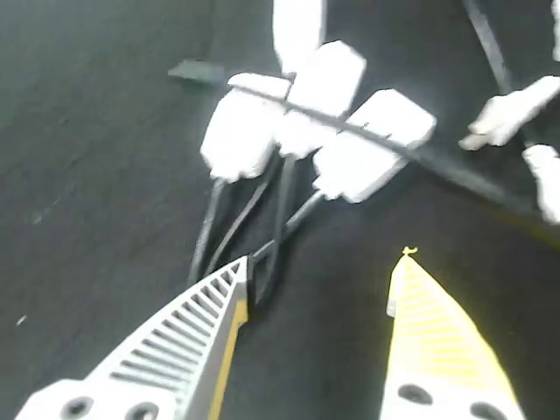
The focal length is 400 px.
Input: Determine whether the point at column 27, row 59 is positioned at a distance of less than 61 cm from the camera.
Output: Yes
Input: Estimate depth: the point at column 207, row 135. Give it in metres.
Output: 0.195 m
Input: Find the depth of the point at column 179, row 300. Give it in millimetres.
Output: 103 mm
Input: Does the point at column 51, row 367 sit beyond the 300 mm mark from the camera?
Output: No
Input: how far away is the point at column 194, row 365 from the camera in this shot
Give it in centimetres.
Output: 8.4 cm
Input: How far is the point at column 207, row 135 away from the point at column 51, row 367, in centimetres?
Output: 12.7 cm
